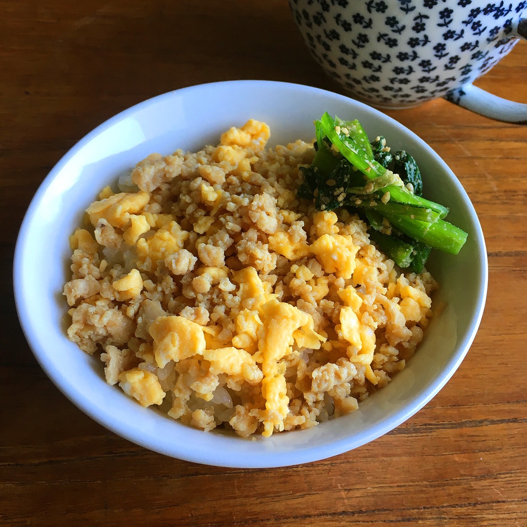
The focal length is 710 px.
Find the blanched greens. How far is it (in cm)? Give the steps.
Location: (378, 192)
Edges: (316, 137), (457, 252)
Apparent size = sqrt((457 - 316)^2 + (252 - 137)^2) = 182 px
True size ≈ 6.6 cm
Distance = focal length * true size / apparent size = 710 * 6.6 / 182 = 25.7 cm
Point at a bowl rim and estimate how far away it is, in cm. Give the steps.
Location: (271, 456)
Edges: (13, 268), (470, 342)
Apparent size = sqrt((470 - 13)^2 + (342 - 268)^2) = 463 px
True size ≈ 15.1 cm
Distance = focal length * true size / apparent size = 710 * 15.1 / 463 = 23.2 cm
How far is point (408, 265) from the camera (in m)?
0.263
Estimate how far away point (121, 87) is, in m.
0.330
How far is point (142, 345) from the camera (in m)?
0.240
